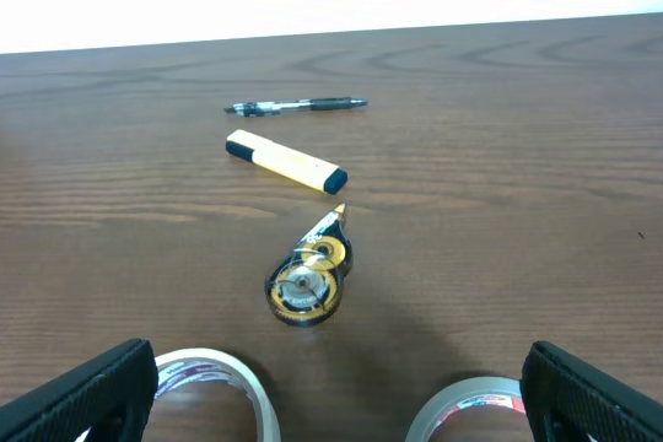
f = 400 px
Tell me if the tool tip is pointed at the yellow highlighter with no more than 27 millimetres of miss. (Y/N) N.
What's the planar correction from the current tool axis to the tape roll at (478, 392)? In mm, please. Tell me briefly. Go 73 millimetres right and 95 millimetres down.
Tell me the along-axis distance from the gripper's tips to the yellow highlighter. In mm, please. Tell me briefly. Approximately 235 millimetres.
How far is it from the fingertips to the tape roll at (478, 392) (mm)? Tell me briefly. That's about 140 millimetres.
